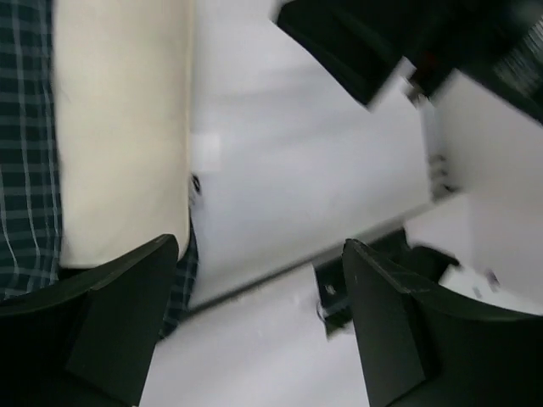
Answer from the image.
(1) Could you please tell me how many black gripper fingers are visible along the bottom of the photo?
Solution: Two
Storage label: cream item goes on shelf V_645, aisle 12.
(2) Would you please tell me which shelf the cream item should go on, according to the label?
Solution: Shelf V_645
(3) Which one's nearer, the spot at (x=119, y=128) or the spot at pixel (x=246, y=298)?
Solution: The spot at (x=119, y=128)
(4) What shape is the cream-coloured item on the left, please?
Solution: Roughly rectangular
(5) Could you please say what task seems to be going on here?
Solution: Possibly handling cloth, but it's unclear
